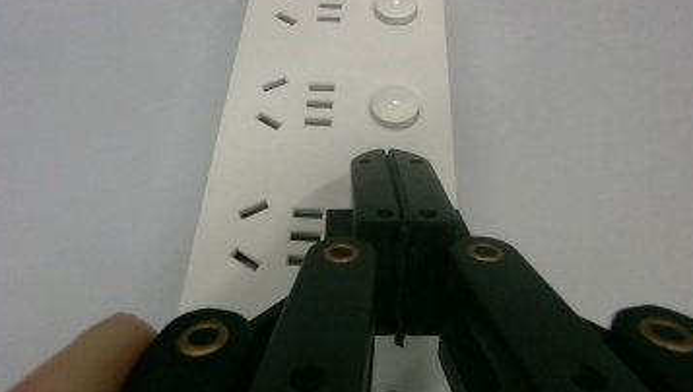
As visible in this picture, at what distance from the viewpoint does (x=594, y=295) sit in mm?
130

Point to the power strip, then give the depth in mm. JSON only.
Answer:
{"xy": [334, 121], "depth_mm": 128}

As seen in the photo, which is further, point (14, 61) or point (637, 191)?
point (14, 61)

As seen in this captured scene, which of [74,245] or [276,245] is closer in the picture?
[276,245]

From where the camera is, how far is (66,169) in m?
0.16

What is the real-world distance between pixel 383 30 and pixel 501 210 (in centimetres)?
7.4

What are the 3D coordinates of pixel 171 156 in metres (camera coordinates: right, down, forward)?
(-0.065, -0.015, 0.159)

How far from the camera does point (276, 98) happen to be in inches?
5.21

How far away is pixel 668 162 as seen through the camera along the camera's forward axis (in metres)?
0.15

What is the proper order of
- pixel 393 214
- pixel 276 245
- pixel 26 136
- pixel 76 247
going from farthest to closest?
pixel 26 136 > pixel 76 247 > pixel 276 245 > pixel 393 214

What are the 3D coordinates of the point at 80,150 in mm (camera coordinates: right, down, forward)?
(-100, -17, 161)

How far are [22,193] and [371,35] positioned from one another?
0.445 ft

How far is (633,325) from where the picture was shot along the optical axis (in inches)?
2.38

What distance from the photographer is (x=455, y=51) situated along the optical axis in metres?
0.18

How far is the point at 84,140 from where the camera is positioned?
0.16 m

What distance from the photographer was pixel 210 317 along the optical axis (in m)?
0.07

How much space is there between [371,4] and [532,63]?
0.246ft

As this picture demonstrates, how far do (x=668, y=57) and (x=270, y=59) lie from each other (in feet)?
0.55
